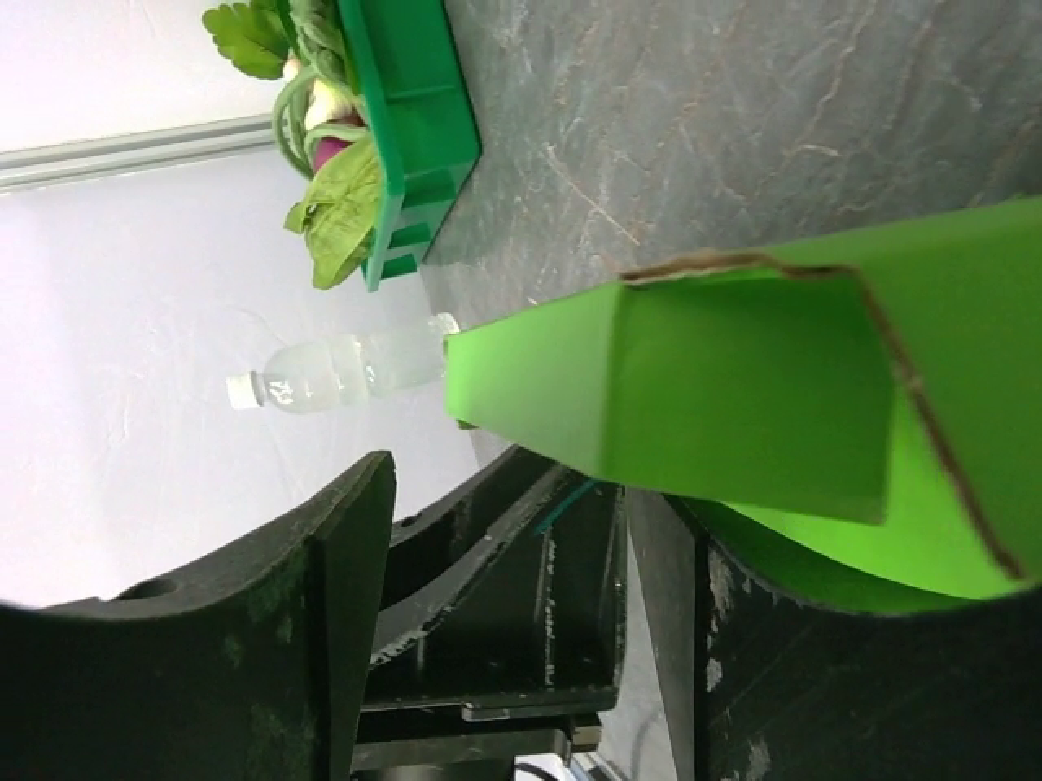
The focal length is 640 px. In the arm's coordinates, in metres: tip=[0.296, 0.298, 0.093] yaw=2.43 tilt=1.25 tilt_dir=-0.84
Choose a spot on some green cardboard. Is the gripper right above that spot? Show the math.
Green cardboard: pixel (837, 386)
Spot straight below the gripper: (800, 389)
Error right in the image ≈ 0.052 m
Error up in the image ≈ 0.064 m
Image right, in the arm's axes = (cos(yaw), sin(yaw)) = (cos(2.43), sin(2.43)) = (-0.757, 0.653)
Image up, in the arm's axes = (-sin(yaw), cos(yaw)) = (-0.653, -0.757)
Move = error right × image right + error up × image up = 0.052 × (-0.757, 0.653) + 0.064 × (-0.653, -0.757) = (-0.081, -0.014) m
Goal = tip + move = (0.296, 0.298) + (-0.081, -0.014) = (0.215, 0.284) m
Distance to move = √((-0.081)² + (-0.014)²) = 0.082 m
Lined up (within 0.02 m)? 0.082 ≥ 0.02, so no
